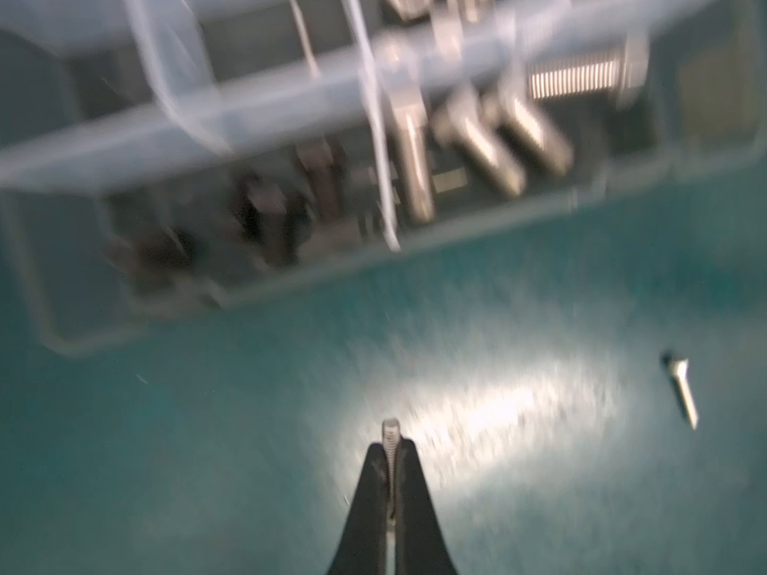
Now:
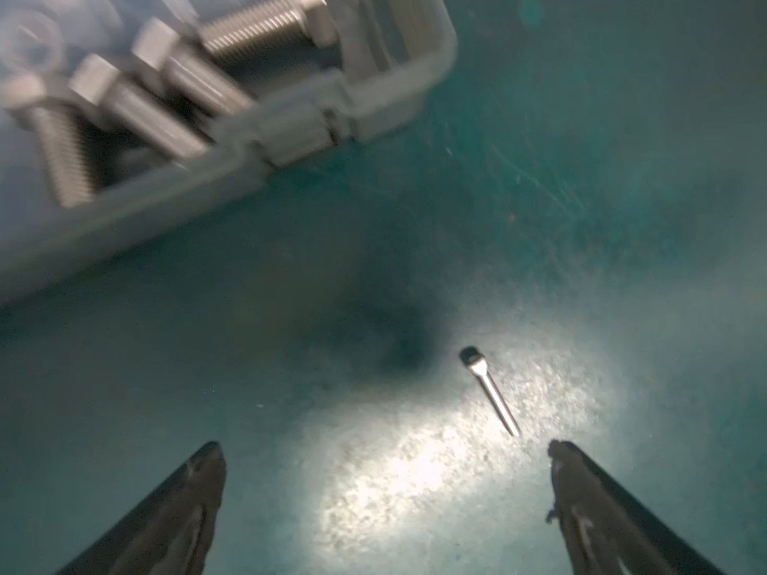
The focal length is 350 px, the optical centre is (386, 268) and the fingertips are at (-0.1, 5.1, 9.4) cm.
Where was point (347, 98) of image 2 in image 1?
[684, 163]
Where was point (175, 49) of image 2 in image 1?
[518, 87]
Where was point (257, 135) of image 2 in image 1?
[616, 182]
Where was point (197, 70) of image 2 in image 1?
[530, 109]
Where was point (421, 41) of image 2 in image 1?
[715, 124]
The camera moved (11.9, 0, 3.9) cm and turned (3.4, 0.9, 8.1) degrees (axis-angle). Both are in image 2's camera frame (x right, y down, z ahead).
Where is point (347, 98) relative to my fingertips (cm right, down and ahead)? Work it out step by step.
In image 1: (684, 163)
Lens distortion: small
Corrected for the turn = (684, 163) rotated by (-3.4, -0.9, -8.1) degrees = (653, 147)
Parallax in x = 653 − 347 = 306 px
Pixels from centre = 653 − 386 = 267 px
Depth = (focal length × move right − pixels from centre × move ahead) / parallax = (350 × 11.9 − 267 × 3.9) / 306 = (4165 − 1041.3) / 306 = 3123.7 / 306 = 10.2 cm
Right of the camera ≈ -1.1 cm
Down from the camera ≈ -4.6 cm
Offset = (right, down, depth) − fingertips = (-1.1, -4.6, 10.2) − (-0.1, 5.1, 9.4) = (-1.0, -9.7, 0.8) cm
Between the fingers? no
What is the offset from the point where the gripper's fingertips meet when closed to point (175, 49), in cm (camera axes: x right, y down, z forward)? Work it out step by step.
In image 1: (518, 87)
Lens distortion: small
Corrected for the turn = (518, 87) rotated by (-3.4, -0.9, -8.1) degrees = (484, 98)
Parallax in x = 484 − 175 = 309 px
Pixels from centre = 484 − 386 = 98 px
Depth = (focal length × move right − pixels from centre × move ahead) / parallax = (350 × 11.9 − 98 × 3.9) / 309 = (4165 − 382.2) / 309 = 3782.8 / 309 = 12.2 cm
Right of the camera ≈ -7.4 cm
Down from the camera ≈ -7.2 cm
Offset = (right, down, depth) − fingertips = (-7.4, -7.2, 12.2) − (-0.1, 5.1, 9.4) = (-7.3, -12.3, 2.8) cm
Between the fingers? no
